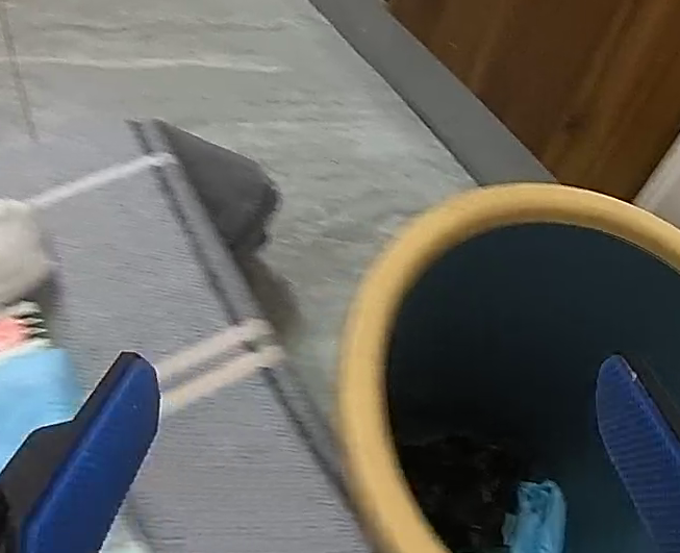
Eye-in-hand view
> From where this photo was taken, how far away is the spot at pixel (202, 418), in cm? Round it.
26 centimetres.
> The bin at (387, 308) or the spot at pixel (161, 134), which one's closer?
The bin at (387, 308).
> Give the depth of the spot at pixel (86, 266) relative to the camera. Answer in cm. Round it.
29 centimetres.
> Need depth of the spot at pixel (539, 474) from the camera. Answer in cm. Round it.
47 centimetres.
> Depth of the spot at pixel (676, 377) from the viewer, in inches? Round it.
14 inches.
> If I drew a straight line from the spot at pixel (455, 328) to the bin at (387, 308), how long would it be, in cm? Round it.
12 centimetres.
